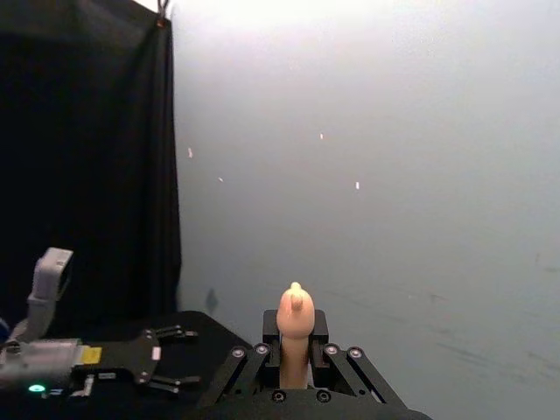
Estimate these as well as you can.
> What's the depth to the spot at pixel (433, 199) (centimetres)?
43.5 centimetres
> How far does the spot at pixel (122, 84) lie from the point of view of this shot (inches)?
38.6 inches
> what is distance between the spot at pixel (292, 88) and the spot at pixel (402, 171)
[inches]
11.0 inches
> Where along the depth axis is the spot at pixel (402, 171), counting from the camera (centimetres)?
46.8 centimetres
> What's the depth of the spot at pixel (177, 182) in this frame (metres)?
1.060 metres
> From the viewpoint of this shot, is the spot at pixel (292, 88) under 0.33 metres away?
No
